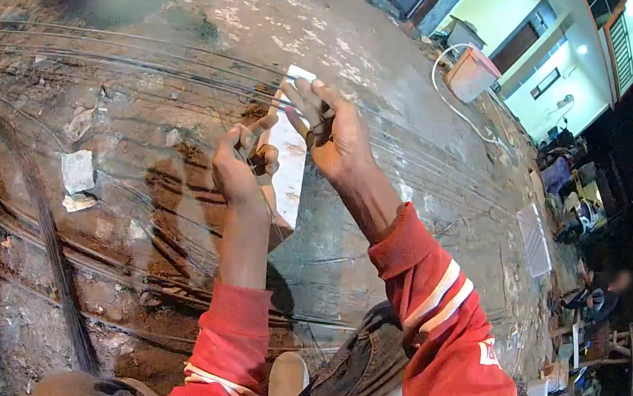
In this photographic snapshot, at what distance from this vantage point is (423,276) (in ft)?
0.935

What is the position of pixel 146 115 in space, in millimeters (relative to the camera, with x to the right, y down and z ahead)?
(-540, -269, 714)

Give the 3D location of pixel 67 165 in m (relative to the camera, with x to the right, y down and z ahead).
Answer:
(-0.650, -0.084, 0.481)

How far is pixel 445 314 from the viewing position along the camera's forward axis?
10.35 inches

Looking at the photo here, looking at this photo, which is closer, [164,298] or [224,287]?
[224,287]

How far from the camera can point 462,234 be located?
1282 mm

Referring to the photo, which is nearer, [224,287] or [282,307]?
[224,287]

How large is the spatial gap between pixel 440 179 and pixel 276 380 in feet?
4.305

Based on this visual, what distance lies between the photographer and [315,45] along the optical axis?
1551 mm

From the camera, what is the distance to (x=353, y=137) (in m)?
0.298

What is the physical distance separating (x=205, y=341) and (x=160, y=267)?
36.8 cm

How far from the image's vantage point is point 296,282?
2.368 feet

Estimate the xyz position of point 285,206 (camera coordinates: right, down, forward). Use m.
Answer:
(-0.065, 0.019, 0.568)

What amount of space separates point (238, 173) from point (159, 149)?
1.823ft

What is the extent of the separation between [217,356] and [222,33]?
140.0 cm

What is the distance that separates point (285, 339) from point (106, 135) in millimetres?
778

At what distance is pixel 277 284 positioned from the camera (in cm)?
69.4

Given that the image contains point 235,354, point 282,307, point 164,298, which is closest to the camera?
point 235,354

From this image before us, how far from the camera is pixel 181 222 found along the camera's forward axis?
2.122ft

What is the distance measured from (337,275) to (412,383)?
531mm

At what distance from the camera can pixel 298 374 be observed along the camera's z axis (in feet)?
1.831

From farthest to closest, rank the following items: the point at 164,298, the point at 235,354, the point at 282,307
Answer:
the point at 282,307 > the point at 164,298 > the point at 235,354

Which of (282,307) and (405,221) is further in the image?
(282,307)
